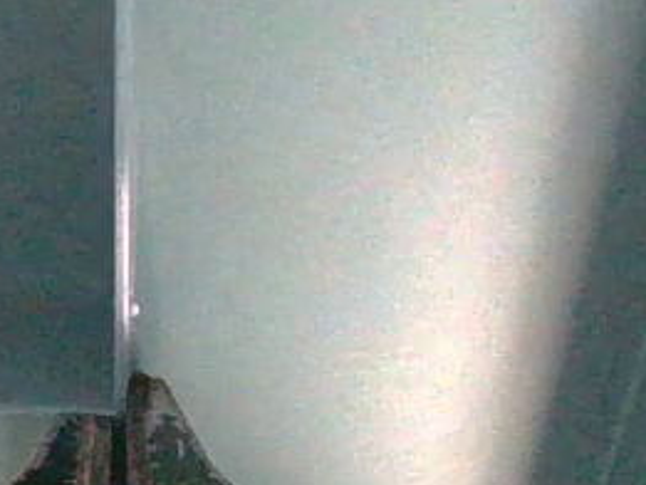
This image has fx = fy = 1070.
Between the surface at (446,53) and the surface at (53,399), the distance is 67 millimeters.
Between the surface at (152,63) and the surface at (548,449), the distance is 85 millimeters.
Between the surface at (622,426) and the surface at (521,204), the distance is 41 millimeters.
When the surface at (446,53) and the surface at (548,449) are compared by distance to the camera, the closer is the surface at (446,53).
From where the picture was taken, the surface at (521,204) is about 153 millimeters away.
Of the surface at (53,399) and the surface at (206,231), the one sitting further away is the surface at (206,231).
In this image, the depth of the surface at (622,426) is roughly 170 millimeters.
